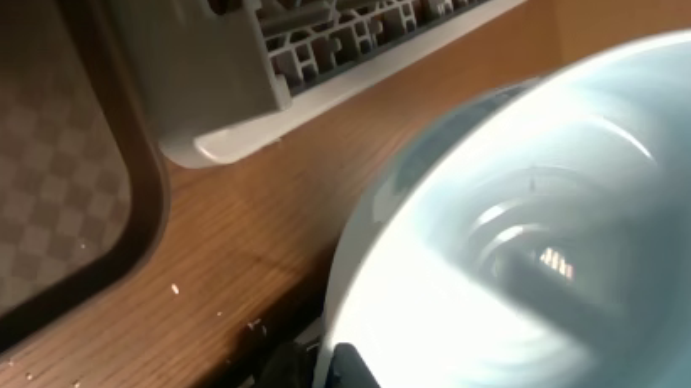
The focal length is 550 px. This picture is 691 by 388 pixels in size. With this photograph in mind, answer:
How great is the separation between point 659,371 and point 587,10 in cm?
70.1

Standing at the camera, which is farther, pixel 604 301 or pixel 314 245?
pixel 314 245

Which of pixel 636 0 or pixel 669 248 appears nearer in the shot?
pixel 669 248

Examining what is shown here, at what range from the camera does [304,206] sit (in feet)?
1.274

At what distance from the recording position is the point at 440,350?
148 mm

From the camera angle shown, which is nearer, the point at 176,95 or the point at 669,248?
the point at 669,248

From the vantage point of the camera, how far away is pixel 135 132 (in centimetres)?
27.4

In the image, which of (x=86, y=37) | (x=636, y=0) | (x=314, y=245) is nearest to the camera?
(x=86, y=37)

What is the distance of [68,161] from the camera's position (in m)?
0.256

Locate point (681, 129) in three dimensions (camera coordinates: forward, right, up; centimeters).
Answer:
(13.0, 7.7, 1.5)

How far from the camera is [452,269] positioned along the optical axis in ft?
0.485

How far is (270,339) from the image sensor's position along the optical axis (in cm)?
36.7

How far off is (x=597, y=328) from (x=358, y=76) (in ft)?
0.862

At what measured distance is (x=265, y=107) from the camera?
236 millimetres

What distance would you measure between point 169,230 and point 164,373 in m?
0.080

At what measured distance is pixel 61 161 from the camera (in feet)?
0.832

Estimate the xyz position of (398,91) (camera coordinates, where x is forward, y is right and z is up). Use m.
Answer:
(0.475, 0.045, 0.088)

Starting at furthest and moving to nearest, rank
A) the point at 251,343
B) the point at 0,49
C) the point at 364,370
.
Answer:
1. the point at 251,343
2. the point at 0,49
3. the point at 364,370

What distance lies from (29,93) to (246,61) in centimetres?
10.5

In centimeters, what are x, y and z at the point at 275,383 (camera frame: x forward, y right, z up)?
(7.7, -1.0, -2.7)

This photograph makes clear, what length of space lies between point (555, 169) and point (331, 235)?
27.9 cm

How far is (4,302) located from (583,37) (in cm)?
76.3

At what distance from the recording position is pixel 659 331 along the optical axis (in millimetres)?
154
